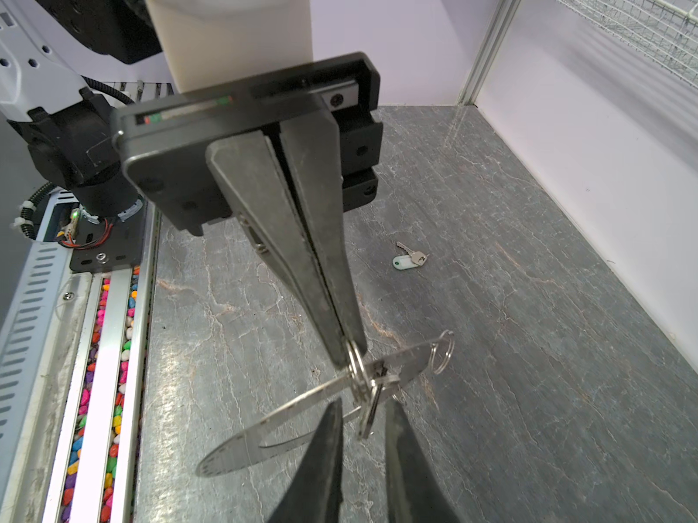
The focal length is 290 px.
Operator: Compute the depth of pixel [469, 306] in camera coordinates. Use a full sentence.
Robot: The depth of pixel [469, 306] is 41.7 centimeters.
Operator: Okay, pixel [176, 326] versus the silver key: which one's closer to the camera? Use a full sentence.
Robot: Depth-wise, of pixel [176, 326] and the silver key, the nearer is the silver key.
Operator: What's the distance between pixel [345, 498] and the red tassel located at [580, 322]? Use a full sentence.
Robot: I can't tell, because I don't see any red tassel.
